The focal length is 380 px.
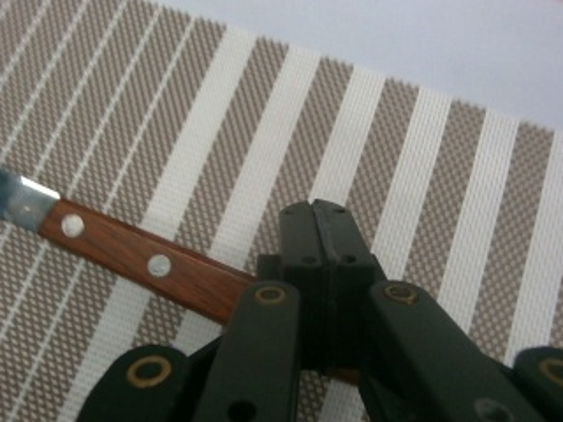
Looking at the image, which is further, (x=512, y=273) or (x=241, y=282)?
(x=512, y=273)

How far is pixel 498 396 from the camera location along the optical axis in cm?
4.8

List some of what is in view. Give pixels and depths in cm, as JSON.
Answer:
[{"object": "knife", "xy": [124, 255], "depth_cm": 10.3}]

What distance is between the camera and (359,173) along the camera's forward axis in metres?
0.12

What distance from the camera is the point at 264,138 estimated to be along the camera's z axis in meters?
0.12

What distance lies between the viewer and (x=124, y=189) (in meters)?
0.12

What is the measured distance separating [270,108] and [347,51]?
0.03 meters

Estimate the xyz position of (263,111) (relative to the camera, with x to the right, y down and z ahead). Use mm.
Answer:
(-6, -32, 123)

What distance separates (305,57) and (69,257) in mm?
98

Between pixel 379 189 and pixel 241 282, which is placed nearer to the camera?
pixel 241 282

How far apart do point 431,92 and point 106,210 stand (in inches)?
4.35

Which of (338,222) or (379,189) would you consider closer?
(338,222)

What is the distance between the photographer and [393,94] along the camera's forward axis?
126 mm

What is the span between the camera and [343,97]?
12.5 centimetres

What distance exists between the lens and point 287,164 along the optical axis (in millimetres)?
120

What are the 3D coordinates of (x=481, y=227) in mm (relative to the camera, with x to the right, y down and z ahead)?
(61, 5, 117)

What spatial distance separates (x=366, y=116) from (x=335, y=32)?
33 millimetres

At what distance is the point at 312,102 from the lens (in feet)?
0.41
